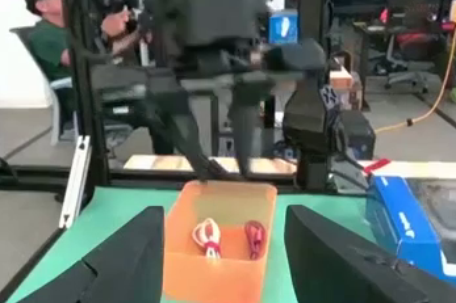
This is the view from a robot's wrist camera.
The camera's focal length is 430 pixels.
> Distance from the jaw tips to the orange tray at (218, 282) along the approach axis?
27.3cm
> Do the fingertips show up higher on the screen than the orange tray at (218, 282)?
yes
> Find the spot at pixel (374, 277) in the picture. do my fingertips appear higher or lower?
higher
